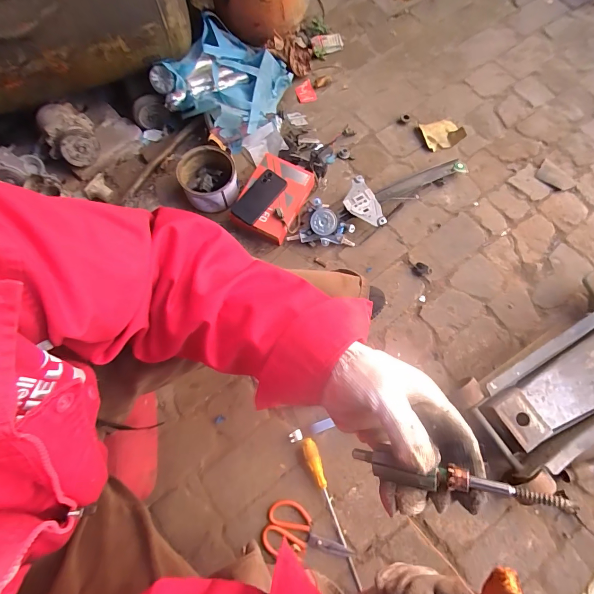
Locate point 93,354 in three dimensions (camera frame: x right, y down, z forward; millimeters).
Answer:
(-191, 54, 323)

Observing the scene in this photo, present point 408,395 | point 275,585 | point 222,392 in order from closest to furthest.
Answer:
1. point 408,395
2. point 275,585
3. point 222,392

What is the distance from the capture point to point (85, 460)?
27.6cm

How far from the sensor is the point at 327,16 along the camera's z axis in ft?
3.802

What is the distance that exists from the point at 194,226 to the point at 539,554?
0.944 meters

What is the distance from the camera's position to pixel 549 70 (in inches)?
44.19

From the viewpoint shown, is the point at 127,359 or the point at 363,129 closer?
the point at 127,359

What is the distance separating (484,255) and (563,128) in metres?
0.533

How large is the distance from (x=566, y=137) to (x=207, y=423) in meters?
1.322

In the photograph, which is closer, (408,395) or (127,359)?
(408,395)

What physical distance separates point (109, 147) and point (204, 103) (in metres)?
0.296

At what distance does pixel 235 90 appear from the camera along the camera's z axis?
0.991m

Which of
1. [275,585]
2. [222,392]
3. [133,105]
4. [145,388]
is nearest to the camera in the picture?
[275,585]

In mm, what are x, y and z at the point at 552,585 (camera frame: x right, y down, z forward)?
(530, 598, 713)

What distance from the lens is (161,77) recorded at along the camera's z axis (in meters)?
0.875

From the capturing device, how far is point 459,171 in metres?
0.981

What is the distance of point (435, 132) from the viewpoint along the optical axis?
1051 mm

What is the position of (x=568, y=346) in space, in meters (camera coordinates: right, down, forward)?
(0.598, 0.109, 0.758)

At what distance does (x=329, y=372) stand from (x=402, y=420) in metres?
0.065

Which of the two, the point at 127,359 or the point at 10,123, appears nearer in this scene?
the point at 127,359

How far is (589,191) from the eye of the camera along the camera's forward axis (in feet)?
3.296

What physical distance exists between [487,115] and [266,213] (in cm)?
77.9

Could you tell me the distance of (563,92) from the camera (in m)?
1.102
